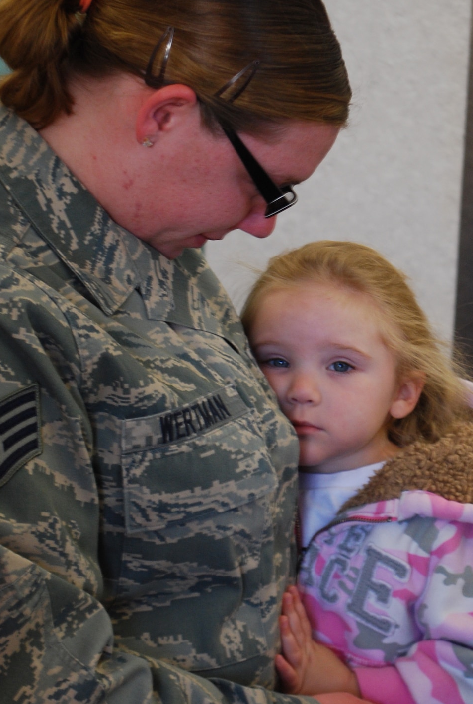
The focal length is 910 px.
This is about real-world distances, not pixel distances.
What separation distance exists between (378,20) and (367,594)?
203 cm

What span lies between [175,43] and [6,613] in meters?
0.65

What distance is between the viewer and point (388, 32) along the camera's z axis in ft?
9.33

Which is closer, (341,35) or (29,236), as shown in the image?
(29,236)

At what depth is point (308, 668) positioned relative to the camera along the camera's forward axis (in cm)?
130

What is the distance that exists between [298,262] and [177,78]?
534 millimetres

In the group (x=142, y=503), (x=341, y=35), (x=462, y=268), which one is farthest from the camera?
(x=462, y=268)

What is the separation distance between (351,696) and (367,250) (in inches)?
29.0

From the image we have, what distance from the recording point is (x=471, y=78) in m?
3.64

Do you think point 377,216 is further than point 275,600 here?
Yes

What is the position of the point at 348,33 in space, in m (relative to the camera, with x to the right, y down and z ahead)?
(0.35, -0.99, 2.84)

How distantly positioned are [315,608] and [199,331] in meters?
0.51

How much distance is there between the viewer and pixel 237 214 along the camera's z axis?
4.01ft

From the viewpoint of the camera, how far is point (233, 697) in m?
1.10

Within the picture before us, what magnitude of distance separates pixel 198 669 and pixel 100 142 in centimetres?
65

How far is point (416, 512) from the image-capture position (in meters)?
1.37

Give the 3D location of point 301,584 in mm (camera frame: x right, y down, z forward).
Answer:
(105, 374, 1456)

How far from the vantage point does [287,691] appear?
128cm

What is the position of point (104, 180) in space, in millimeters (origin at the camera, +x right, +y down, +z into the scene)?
(-162, -211, 1125)

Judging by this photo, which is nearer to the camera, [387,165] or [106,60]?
[106,60]

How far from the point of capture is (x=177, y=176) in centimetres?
114

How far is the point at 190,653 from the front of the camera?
43.3 inches

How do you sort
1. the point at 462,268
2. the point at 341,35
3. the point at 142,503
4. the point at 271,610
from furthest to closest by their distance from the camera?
the point at 462,268, the point at 341,35, the point at 271,610, the point at 142,503
